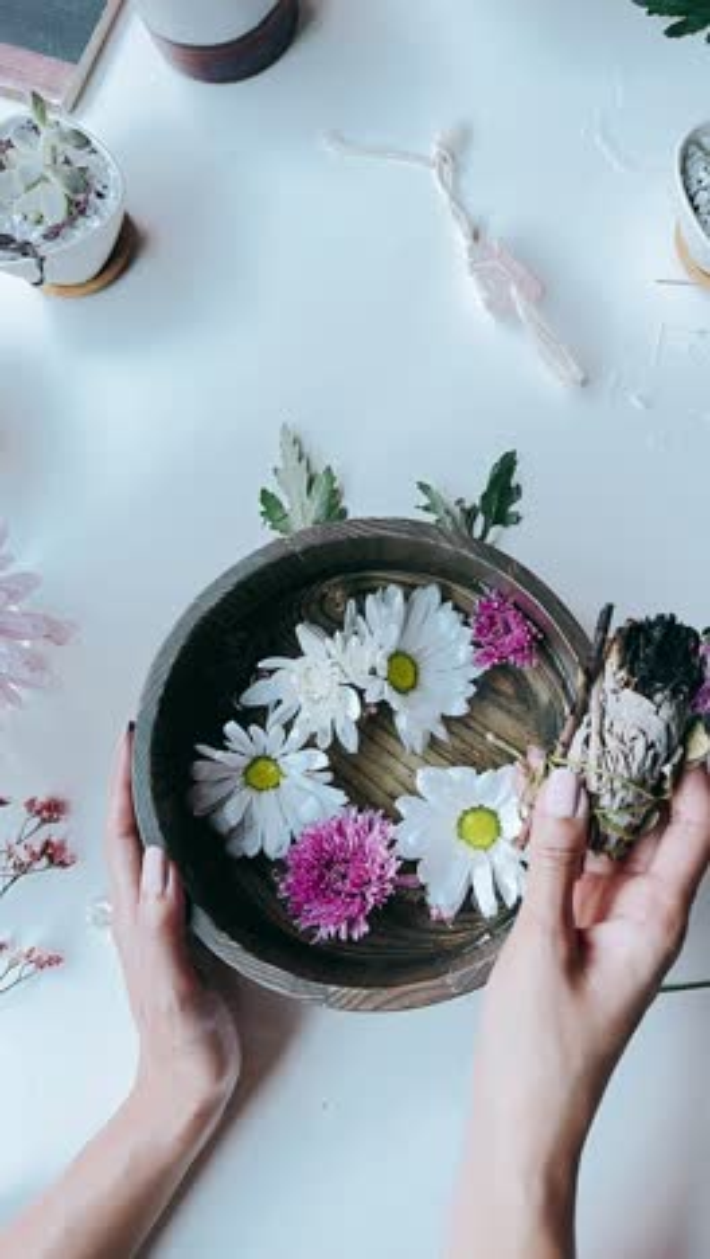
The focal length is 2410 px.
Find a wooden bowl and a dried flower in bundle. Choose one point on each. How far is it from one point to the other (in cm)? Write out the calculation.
Wooden bowl: at (367, 778), depth ≈ 108.2 cm
Dried flower in bundle: at (638, 727), depth ≈ 97.7 cm
Difference in the image plane ≈ 11.3 cm
Depth difference = 108.2 − 97.7 = 10.5 cm
Straight-line distance = √(difference in the image plane² + depth difference²) = √(11.3² + 10.5²) = 15.4 cm
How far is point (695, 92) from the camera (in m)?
1.19
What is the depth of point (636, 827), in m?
1.00
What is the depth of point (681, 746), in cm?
98.3
